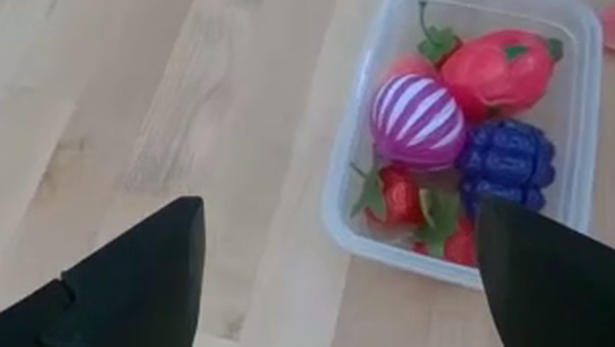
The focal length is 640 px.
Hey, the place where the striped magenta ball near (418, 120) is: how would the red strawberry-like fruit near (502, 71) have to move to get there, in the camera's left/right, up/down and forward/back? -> left 1.9 inches; down 1.0 inches; back 0.6 inches
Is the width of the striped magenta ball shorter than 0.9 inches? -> no
